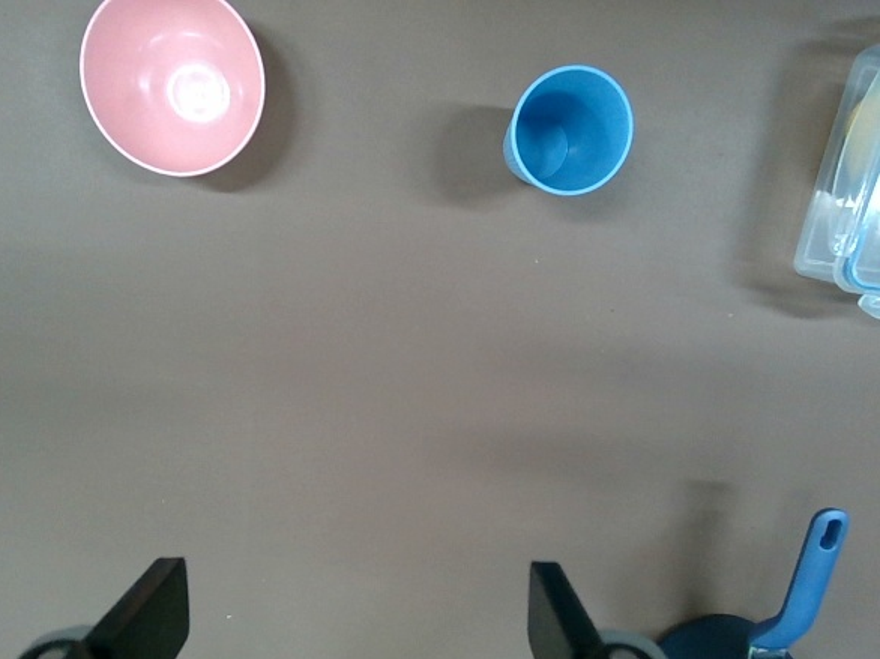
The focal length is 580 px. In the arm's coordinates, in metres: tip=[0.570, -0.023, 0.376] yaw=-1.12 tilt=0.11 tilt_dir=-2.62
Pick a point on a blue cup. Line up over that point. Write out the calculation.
Blue cup: pixel (568, 141)
Going straight down, the gripper lands at: (383, 332)
Offset right in the picture: about 0.159 m
Offset up in the picture: about 0.165 m
Picture right, in the arm's axes = (cos(yaw), sin(yaw)) = (cos(-1.12), sin(-1.12)) = (0.436, -0.900)
Picture up, in the arm's axes = (-sin(yaw), cos(yaw)) = (0.900, 0.436)
Move = offset right * picture right + offset up * picture up = 0.159 * (0.436, -0.900) + 0.165 * (0.900, 0.436) = (0.218, -0.071) m
Goal = tip + move = (0.570, -0.023) + (0.218, -0.071) = (0.788, -0.094) m
Length of the move = sqrt(0.218^2 + (-0.071)^2) = 0.229 m
Lined up to begin with (within 0.02 m)? 0.229 >= 0.02, so no
